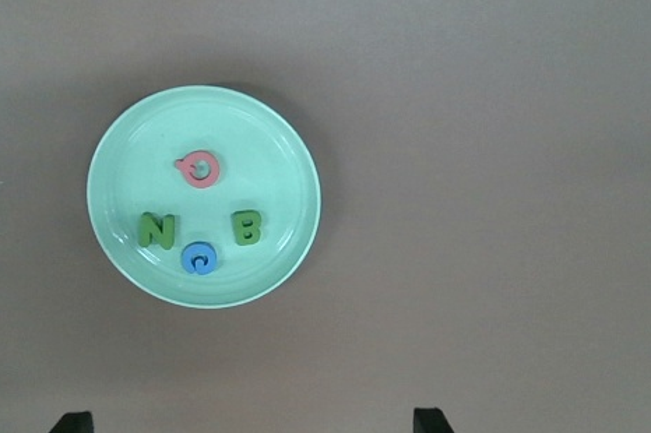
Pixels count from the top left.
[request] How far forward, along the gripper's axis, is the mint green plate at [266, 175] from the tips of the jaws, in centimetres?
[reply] 32.1 cm forward.
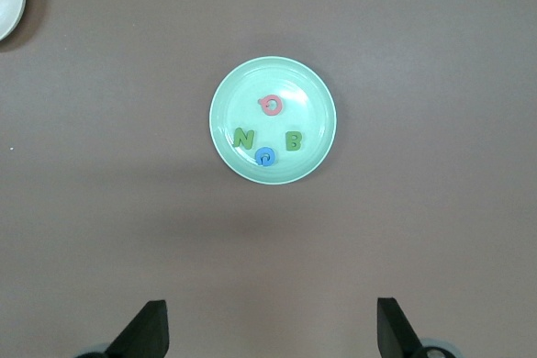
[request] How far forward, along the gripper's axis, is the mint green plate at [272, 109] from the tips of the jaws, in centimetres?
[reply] 42.4 cm forward.
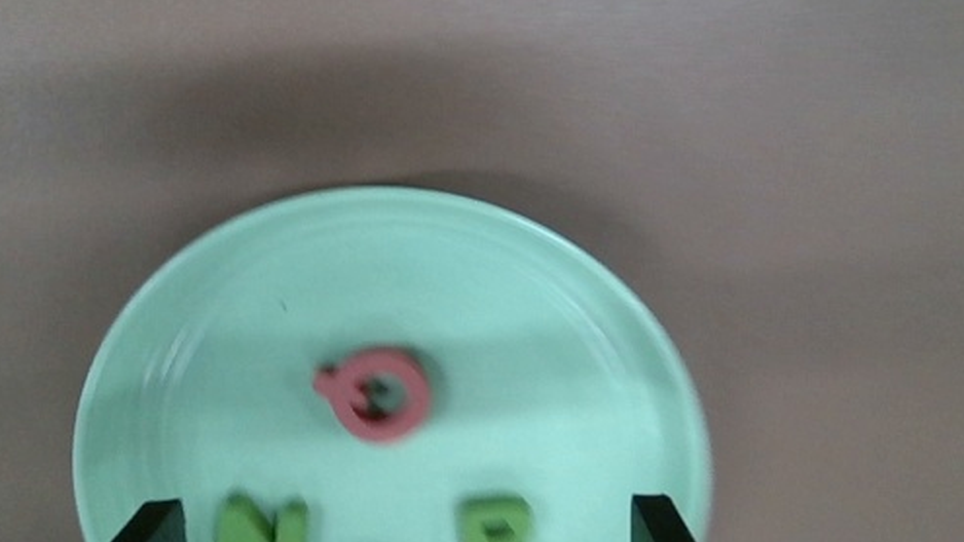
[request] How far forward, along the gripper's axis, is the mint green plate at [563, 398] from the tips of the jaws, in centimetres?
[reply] 8.3 cm forward.
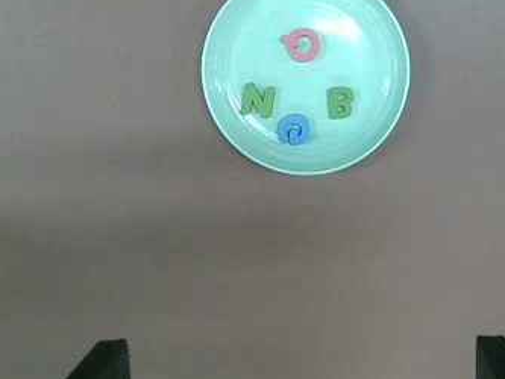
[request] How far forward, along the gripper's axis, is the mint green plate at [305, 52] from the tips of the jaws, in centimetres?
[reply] 42.6 cm forward.
